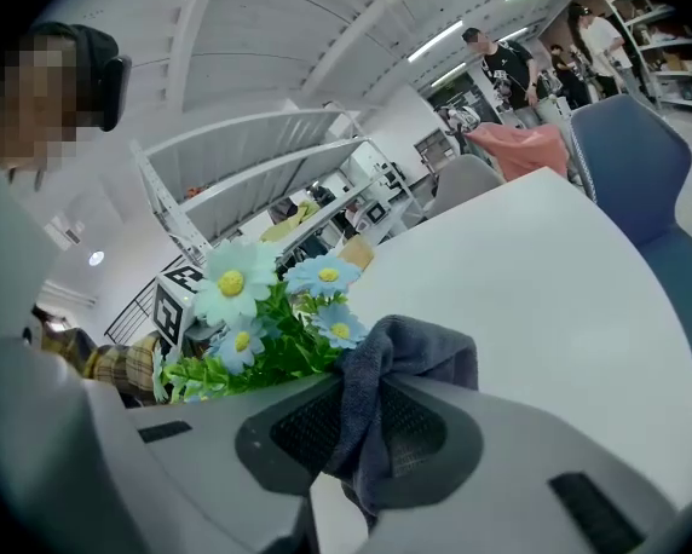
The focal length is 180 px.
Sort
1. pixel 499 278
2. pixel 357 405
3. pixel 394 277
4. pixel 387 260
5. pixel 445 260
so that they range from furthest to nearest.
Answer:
pixel 387 260
pixel 394 277
pixel 445 260
pixel 499 278
pixel 357 405

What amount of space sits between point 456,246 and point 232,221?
144.9cm

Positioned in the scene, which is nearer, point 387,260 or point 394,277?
point 394,277

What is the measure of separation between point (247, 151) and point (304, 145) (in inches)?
33.17

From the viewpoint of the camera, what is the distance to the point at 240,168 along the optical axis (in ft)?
4.468

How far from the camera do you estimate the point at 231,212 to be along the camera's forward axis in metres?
1.082

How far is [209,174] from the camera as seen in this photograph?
110.9cm

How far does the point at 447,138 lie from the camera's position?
143.53 inches

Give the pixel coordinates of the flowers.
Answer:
(267,310)

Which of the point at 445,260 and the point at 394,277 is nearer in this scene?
the point at 445,260

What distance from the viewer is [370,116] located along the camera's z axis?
4166 millimetres

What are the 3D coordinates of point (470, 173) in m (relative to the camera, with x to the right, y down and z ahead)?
(0.630, -0.544, 0.750)

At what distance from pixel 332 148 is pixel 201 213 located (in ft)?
3.554

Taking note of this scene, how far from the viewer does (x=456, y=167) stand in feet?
2.612

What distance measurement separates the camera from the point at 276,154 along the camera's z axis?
1601 mm

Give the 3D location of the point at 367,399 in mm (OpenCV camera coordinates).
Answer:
(11, 69, 89)

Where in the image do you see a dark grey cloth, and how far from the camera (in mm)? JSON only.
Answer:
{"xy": [394, 358], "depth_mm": 99}

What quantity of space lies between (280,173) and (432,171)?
15.862 ft

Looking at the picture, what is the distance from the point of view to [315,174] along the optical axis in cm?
171.6
